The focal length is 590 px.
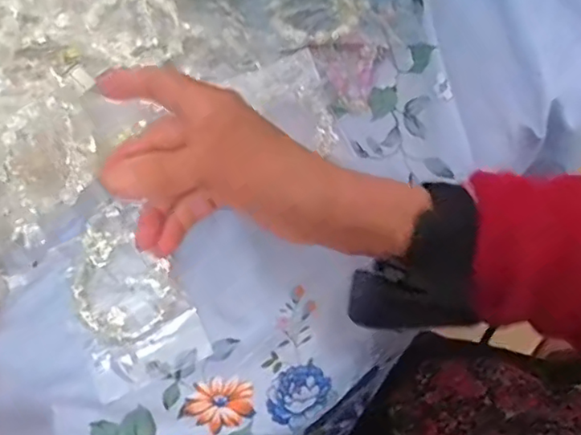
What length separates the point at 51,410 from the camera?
0.33m

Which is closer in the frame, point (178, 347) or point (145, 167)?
point (145, 167)

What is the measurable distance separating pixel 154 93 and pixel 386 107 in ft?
0.54

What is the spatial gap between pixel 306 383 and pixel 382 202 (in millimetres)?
126

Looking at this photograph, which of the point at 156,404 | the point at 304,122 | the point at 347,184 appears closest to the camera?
the point at 347,184

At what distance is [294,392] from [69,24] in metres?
0.27

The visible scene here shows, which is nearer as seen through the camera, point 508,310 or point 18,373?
point 508,310

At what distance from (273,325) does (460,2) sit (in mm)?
261

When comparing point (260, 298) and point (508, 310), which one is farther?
point (260, 298)

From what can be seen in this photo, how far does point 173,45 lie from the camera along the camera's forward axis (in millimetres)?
380

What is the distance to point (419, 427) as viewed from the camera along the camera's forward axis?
18.57 inches

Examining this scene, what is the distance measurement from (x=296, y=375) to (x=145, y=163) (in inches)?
5.86

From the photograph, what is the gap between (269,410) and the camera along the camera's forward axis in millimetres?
334

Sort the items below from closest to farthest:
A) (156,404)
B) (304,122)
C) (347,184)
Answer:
1. (347,184)
2. (156,404)
3. (304,122)

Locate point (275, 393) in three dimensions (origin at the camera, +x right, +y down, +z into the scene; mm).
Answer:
(-9, 101, 336)

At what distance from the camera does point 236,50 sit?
39.8cm

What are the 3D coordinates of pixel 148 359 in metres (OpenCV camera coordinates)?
(-0.084, 0.084, 0.346)

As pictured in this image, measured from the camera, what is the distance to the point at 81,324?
34.9 cm

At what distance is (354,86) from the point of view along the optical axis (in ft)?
1.32

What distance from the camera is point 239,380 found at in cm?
33.9

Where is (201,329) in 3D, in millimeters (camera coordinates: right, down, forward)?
(-54, 68, 353)

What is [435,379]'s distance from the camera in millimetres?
498
